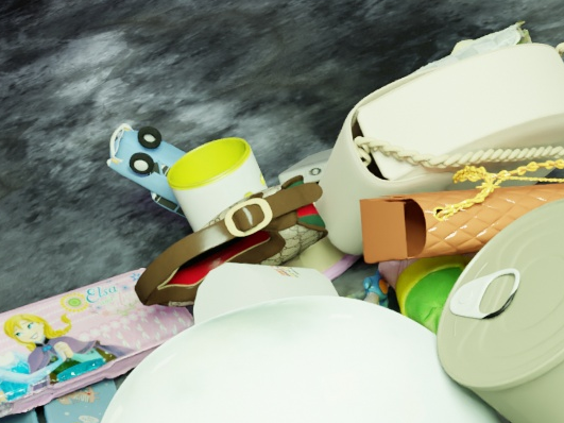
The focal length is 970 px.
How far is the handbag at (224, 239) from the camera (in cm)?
76.1
